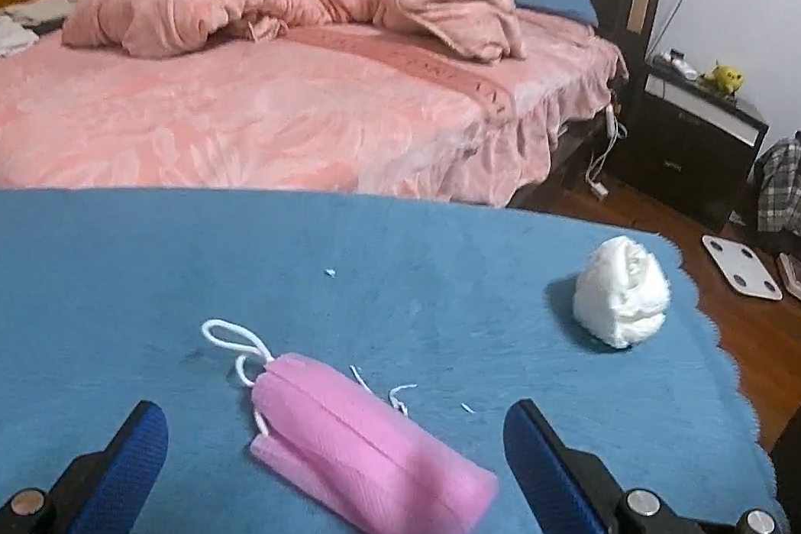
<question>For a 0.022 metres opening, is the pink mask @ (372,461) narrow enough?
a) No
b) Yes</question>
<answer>a</answer>
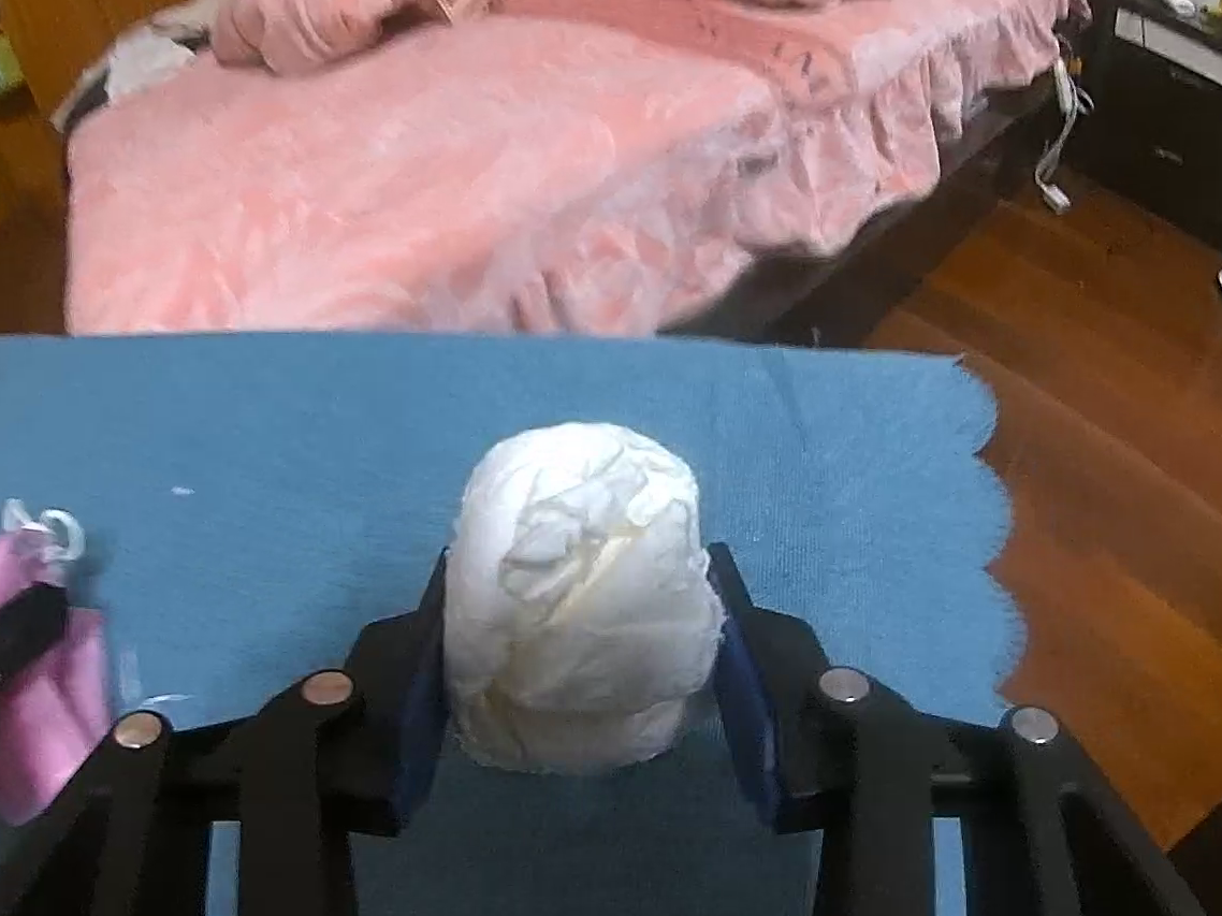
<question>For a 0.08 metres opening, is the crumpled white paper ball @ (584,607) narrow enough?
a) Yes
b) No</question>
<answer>a</answer>
